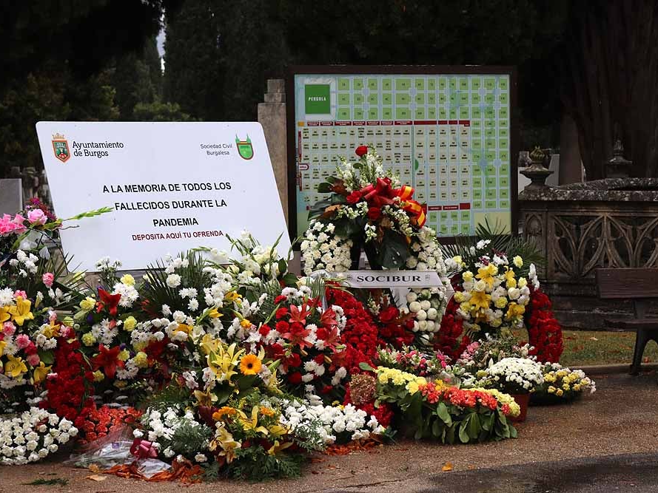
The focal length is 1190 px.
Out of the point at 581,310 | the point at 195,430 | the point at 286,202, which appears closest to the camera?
the point at 195,430

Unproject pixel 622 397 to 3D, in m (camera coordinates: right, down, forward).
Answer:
(2.10, 1.08, 8.50)

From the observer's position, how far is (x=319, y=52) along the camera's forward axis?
19.5m

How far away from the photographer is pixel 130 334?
23.9 feet

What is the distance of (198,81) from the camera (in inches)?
2015

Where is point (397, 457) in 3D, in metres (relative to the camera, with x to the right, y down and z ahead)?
(0.39, 1.21, 6.83)

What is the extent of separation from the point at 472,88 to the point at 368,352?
333cm

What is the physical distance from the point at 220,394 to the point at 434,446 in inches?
53.3

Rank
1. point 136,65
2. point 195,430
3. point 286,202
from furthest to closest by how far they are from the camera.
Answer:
point 136,65, point 286,202, point 195,430

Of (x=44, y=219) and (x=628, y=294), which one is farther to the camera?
(x=628, y=294)

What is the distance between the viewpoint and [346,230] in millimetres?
8252

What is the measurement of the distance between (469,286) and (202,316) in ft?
7.63

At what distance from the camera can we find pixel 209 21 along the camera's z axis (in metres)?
51.1

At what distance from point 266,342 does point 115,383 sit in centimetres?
106

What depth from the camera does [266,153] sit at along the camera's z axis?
8.99 metres

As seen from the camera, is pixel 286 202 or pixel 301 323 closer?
pixel 301 323

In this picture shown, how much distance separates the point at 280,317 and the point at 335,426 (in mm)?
774

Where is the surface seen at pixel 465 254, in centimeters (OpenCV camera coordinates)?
(100, 6, 872)

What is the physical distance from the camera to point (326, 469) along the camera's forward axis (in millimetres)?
6571

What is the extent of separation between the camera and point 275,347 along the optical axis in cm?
703

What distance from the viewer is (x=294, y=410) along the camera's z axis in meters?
6.88

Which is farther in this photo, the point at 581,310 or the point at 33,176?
the point at 33,176

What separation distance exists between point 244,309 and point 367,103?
3.22 meters
